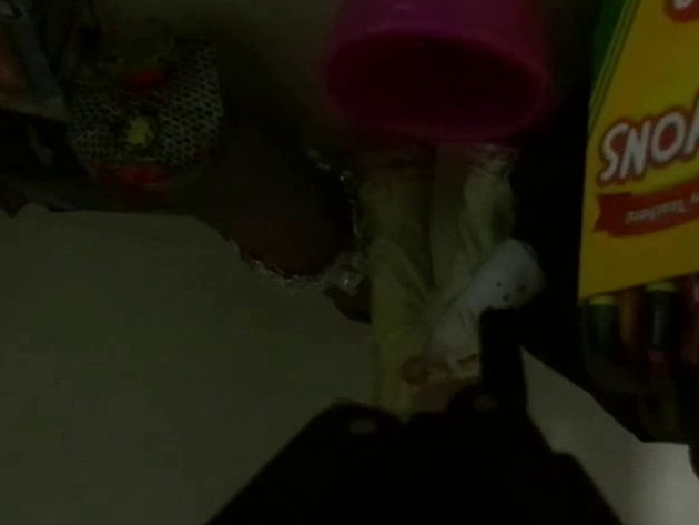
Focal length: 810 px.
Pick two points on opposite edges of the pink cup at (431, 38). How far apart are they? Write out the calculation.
True size ≈ 5.0 cm
Edge pixels: (335, 22), (546, 58)
Size in pixels = √((546 − 335)² + (58 − 22)²) = 214 px
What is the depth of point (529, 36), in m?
0.192
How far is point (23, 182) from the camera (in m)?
0.354
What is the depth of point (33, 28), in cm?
20.1
